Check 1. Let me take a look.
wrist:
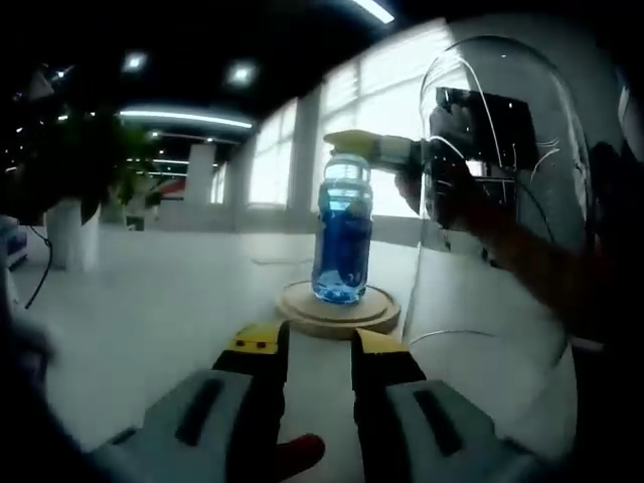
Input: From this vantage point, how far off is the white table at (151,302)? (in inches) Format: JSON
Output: {"estimate_in": 8.0}
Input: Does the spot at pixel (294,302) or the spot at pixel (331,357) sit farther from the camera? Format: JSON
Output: {"estimate": "spot at pixel (294,302)"}
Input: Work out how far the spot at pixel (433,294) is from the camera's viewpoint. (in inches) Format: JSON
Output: {"estimate_in": 13.6}
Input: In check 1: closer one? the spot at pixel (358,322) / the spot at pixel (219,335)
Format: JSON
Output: {"estimate": "spot at pixel (219,335)"}
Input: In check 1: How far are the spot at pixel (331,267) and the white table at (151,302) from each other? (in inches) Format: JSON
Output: {"estimate_in": 10.1}
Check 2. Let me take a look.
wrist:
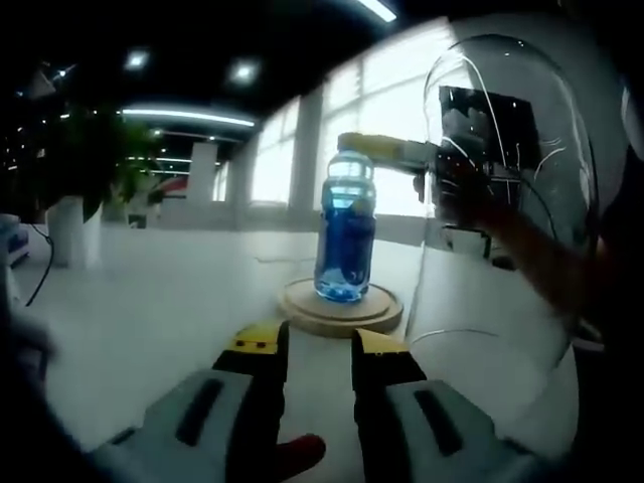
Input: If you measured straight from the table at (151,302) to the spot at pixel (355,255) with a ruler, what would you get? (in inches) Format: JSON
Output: {"estimate_in": 10.9}
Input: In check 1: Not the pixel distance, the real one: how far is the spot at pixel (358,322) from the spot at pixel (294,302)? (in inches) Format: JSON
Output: {"estimate_in": 3.3}
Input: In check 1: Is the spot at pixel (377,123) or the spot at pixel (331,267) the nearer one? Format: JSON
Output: {"estimate": "spot at pixel (331,267)"}
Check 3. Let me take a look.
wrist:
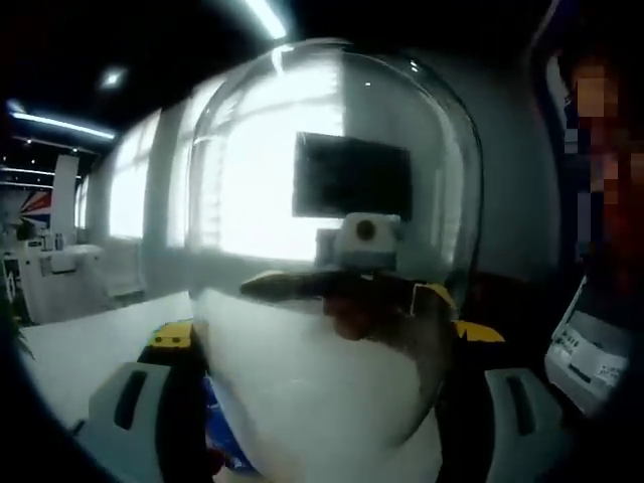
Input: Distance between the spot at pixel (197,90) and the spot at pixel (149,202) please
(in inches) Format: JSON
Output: {"estimate_in": 57.4}
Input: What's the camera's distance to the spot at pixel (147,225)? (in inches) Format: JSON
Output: {"estimate_in": 72.1}
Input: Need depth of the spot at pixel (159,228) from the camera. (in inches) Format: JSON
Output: {"estimate_in": 69.8}
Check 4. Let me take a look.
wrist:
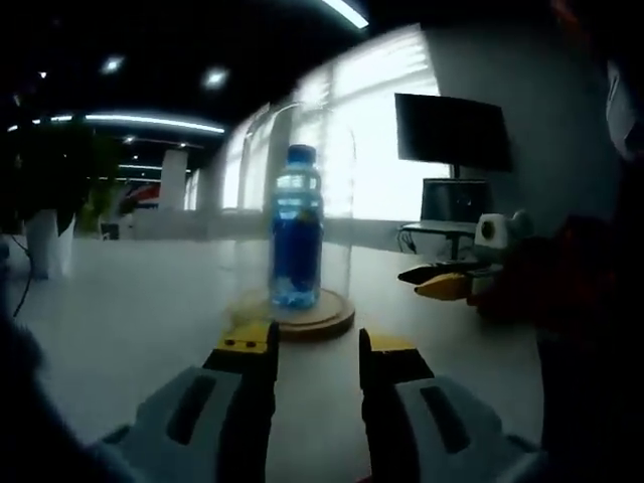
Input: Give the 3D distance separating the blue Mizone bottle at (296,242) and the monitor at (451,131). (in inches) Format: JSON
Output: {"estimate_in": 39.8}
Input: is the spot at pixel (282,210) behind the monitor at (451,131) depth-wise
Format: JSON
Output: {"estimate": false}
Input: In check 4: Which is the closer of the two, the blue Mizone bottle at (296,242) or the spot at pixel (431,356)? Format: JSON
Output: {"estimate": "spot at pixel (431,356)"}
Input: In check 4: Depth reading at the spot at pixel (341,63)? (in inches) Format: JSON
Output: {"estimate_in": 72.6}
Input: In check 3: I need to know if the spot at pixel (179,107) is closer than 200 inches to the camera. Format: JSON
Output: {"estimate": true}
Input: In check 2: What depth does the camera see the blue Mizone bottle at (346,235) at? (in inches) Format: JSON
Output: {"estimate_in": 9.6}
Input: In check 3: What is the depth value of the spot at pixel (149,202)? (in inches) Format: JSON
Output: {"estimate_in": 72.4}
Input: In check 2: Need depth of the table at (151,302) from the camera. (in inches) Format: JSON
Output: {"estimate_in": 7.8}
